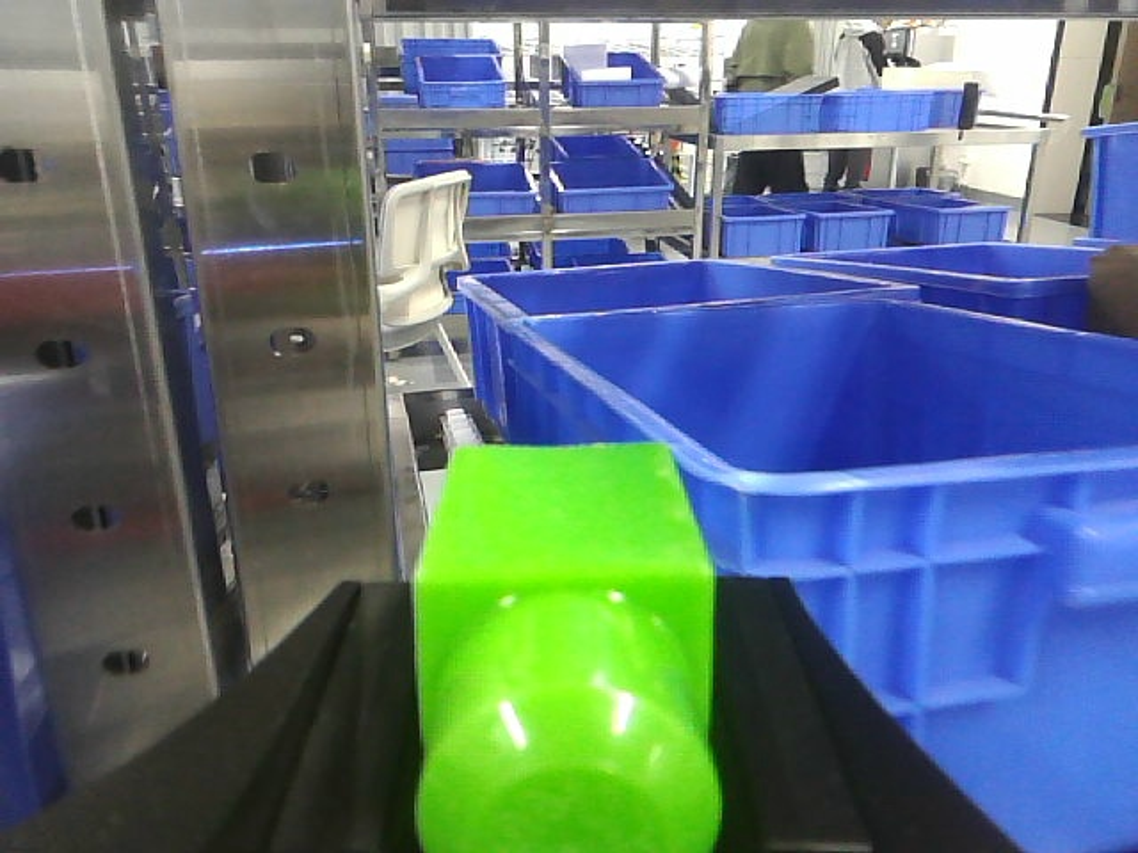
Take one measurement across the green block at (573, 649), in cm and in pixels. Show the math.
True size ≈ 3.2 cm
Edge pixels: (417, 652), (712, 647)
Size in pixels = √((712 − 417)² + (652 − 647)²) = 295 px
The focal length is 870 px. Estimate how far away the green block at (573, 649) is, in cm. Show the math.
Depth = focal length × true size / size in pixels = 870 × 3.2 / 295 = 9.4 cm
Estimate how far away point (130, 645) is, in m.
0.255
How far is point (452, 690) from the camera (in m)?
0.085
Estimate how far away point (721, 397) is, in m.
0.680
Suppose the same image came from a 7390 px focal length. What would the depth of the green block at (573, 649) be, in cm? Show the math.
Depth = focal length × true size / size in pixels = 7390 × 3.2 / 295 = 80.2 cm
